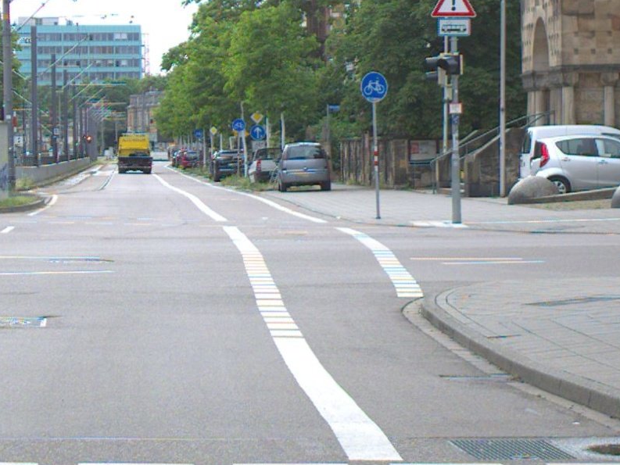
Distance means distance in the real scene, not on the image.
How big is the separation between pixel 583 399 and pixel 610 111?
5690cm

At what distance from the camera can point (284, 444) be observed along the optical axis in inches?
527

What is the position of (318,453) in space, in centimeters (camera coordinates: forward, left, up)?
(1302, -4, -106)

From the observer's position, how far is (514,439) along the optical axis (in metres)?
13.6

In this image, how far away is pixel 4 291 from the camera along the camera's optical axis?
26475 mm

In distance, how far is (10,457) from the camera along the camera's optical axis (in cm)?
1270

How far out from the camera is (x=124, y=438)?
533 inches

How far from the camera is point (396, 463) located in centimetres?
1254

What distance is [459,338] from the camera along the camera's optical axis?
2199 centimetres

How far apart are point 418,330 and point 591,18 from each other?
5085 cm

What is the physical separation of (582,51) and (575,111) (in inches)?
212

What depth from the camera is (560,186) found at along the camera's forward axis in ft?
205

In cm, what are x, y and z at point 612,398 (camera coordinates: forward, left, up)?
(1565, -175, -95)

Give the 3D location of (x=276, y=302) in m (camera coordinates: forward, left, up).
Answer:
(25.44, 0.32, -0.66)

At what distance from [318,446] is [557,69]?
64.7 m

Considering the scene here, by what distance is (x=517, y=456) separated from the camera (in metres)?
13.0
